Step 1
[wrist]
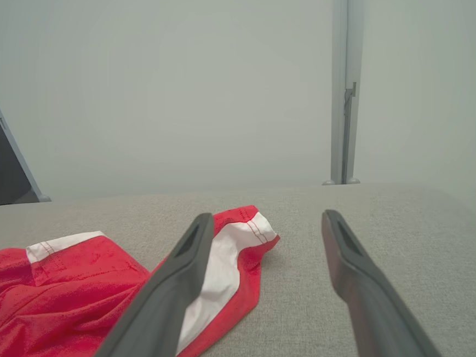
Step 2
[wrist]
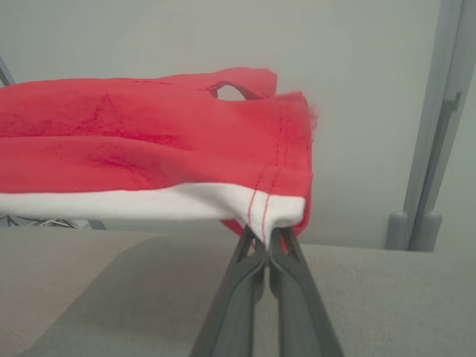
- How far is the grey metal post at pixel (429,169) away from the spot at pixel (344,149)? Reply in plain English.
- About 17.6 centimeters, straight-line.
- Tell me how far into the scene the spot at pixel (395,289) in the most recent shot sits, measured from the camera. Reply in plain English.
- 27.5 centimeters or so.
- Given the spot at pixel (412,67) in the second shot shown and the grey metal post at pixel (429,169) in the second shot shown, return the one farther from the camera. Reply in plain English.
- The farther one is the grey metal post at pixel (429,169) in the second shot shown.
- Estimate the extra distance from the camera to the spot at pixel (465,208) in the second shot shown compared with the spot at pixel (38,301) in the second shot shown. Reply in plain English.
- The spot at pixel (465,208) in the second shot shown is 16.6 centimeters farther back.
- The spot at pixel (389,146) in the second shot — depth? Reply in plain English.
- The depth is 52.7 centimeters.
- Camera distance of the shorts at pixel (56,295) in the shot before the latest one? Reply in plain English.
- Looks like 24.5 centimeters.
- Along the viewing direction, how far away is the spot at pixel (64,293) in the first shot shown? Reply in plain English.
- Roughly 24.4 centimeters.
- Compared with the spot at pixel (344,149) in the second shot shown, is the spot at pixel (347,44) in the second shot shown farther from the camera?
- nope
